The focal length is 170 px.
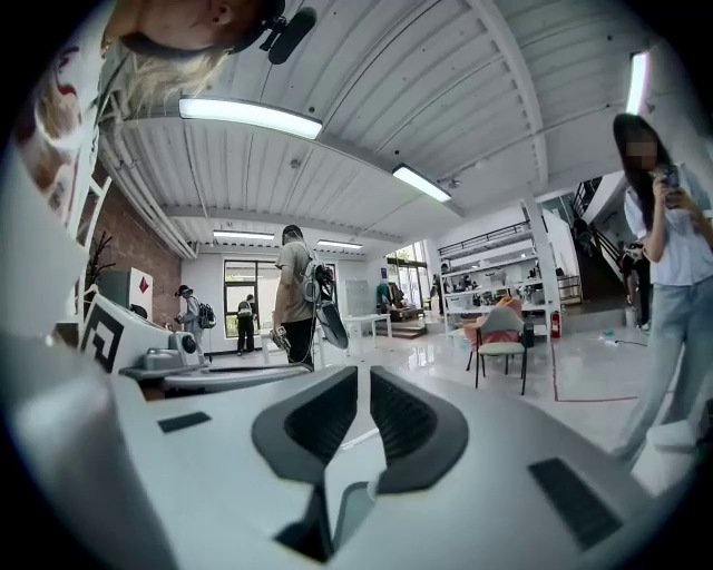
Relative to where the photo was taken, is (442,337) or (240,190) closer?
(240,190)

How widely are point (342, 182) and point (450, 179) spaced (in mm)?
1755

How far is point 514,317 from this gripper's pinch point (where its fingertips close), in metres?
2.08

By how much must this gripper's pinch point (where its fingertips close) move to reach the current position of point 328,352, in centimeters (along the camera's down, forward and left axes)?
(155.1, 355.9, 79.2)

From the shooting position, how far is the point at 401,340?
4081 mm

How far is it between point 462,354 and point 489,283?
145.0 cm

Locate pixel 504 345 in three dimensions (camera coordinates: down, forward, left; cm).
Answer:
(62.0, 130.9, -139.8)

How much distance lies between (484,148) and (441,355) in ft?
10.66

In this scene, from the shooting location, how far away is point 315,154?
5.803ft

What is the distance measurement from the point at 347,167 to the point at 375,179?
52.3cm

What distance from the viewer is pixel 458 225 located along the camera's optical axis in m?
3.85

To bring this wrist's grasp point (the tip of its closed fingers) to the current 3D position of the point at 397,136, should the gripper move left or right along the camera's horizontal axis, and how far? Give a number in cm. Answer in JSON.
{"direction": "right", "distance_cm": 41.8}

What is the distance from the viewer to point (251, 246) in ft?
13.78

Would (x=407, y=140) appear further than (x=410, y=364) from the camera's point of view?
No

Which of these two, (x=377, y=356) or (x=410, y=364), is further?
(x=377, y=356)

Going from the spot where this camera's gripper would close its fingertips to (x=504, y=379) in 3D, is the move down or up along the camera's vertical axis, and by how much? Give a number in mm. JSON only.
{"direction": "down", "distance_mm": 1012}

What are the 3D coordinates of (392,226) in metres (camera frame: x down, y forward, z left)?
(-1.449, 4.127, -0.768)

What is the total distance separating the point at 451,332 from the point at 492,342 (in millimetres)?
1742

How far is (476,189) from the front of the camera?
260.2cm

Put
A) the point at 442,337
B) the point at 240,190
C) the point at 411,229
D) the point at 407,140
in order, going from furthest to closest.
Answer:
the point at 411,229 → the point at 442,337 → the point at 240,190 → the point at 407,140

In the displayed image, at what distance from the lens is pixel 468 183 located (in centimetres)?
242.6

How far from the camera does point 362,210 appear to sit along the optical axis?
129.29 inches

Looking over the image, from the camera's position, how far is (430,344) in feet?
10.76

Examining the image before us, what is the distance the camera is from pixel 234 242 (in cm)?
377.9

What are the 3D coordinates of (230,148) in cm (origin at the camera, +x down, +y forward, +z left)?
(-159.2, 134.1, 156.6)

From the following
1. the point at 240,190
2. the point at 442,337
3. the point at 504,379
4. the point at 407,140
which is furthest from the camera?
the point at 442,337

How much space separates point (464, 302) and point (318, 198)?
3.45 metres
